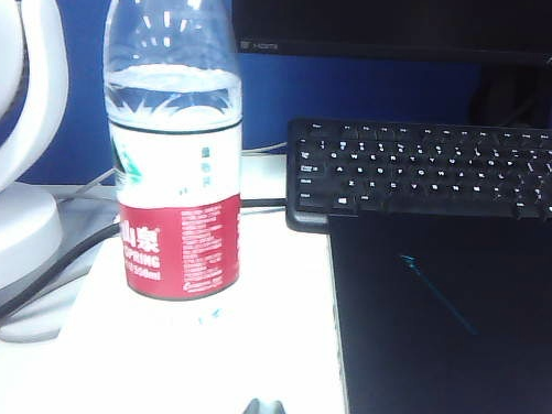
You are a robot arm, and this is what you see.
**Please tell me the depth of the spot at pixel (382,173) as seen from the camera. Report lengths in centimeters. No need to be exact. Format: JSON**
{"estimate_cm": 45}

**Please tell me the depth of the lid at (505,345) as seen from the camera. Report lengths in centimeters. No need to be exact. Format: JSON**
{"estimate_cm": 25}

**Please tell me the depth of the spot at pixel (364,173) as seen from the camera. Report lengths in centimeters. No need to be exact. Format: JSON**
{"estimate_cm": 45}

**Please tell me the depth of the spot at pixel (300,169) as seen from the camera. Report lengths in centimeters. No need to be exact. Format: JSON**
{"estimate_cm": 46}

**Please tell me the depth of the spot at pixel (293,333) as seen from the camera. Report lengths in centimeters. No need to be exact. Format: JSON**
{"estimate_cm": 29}

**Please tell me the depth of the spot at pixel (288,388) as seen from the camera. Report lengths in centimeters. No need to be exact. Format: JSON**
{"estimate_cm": 25}

